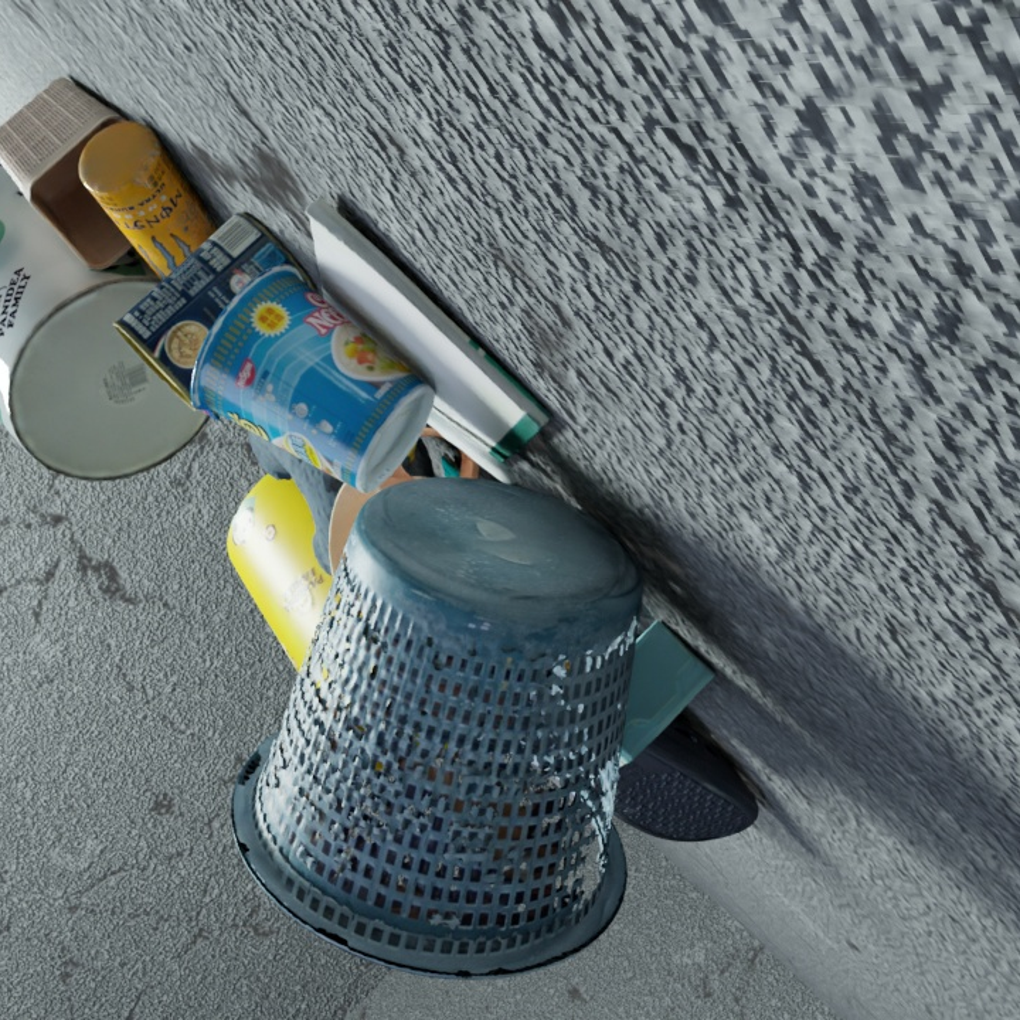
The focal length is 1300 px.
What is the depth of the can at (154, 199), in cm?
91.6
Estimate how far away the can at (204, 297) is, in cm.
83.5
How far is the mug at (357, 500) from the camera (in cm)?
82.3
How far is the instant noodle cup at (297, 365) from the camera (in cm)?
72.7
